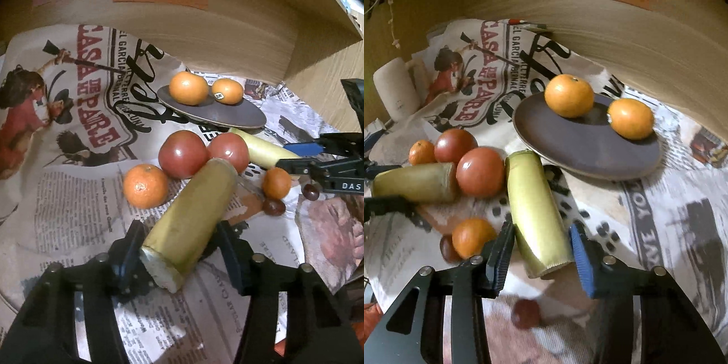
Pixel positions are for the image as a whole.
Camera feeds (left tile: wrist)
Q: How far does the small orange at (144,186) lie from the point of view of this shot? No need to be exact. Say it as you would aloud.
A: Twelve centimetres.
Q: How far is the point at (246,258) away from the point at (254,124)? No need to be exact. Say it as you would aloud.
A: Twenty-four centimetres.
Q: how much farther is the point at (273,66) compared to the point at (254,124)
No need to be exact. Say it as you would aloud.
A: Thirteen centimetres.
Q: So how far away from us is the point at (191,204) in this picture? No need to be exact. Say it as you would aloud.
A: Eleven centimetres.
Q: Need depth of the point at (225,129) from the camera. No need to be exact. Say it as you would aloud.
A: Twenty-four centimetres.
